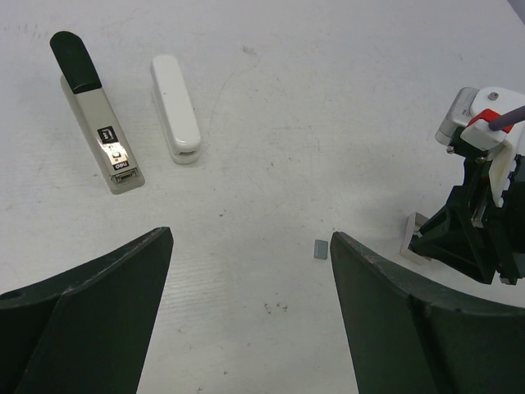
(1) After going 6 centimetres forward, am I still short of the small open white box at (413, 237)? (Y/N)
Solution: Y
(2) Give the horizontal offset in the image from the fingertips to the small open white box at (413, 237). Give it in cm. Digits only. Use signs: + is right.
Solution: 17.1
